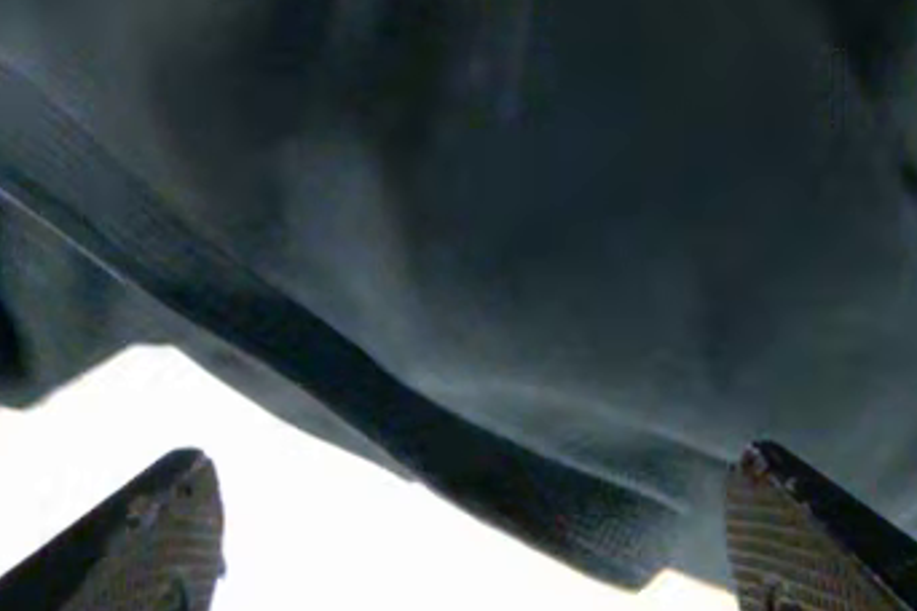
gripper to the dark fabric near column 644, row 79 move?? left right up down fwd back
Should be 1 inch to the right, 1 inch up and 2 inches forward.

